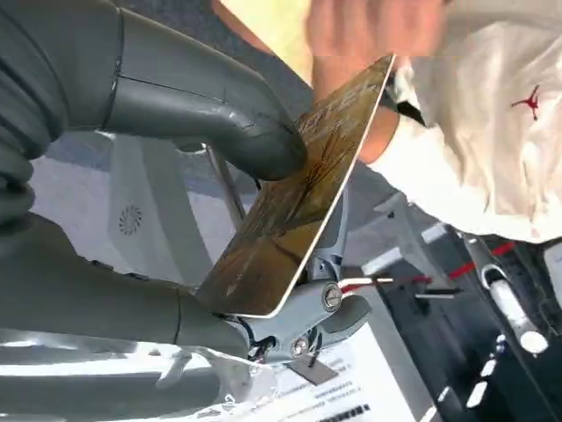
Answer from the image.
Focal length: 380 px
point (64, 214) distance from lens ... 1885 mm.
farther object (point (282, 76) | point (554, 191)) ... Point (282, 76).
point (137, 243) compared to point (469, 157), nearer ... Point (469, 157).
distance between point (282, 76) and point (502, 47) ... 1196 mm.
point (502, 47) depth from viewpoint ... 643 mm.
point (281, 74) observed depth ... 1711 mm.
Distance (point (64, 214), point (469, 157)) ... 1858 mm.
